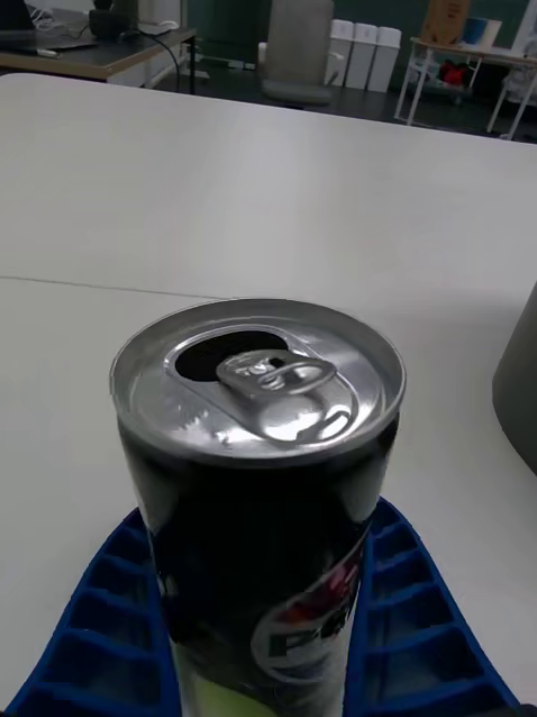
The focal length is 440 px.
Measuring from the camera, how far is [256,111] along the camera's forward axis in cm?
72.5

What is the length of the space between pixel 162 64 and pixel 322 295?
4251mm

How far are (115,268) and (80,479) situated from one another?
0.571 ft

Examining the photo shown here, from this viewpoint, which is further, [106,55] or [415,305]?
[106,55]

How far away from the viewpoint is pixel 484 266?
379 mm

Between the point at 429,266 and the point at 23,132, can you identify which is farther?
the point at 23,132

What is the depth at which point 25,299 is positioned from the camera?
26.8 centimetres

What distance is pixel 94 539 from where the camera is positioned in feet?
0.527

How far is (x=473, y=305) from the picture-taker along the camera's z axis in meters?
0.327

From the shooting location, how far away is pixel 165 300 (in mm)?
285

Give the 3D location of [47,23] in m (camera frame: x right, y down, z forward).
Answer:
(-0.850, -1.293, 1.693)

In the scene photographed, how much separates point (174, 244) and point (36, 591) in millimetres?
261

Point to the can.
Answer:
(263, 448)

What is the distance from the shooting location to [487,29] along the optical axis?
12.732 ft

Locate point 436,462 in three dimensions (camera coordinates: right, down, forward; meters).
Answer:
(0.079, 0.049, 0.208)

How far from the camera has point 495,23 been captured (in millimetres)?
3851

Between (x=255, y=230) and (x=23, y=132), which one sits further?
(x=23, y=132)

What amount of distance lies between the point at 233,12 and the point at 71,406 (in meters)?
5.716
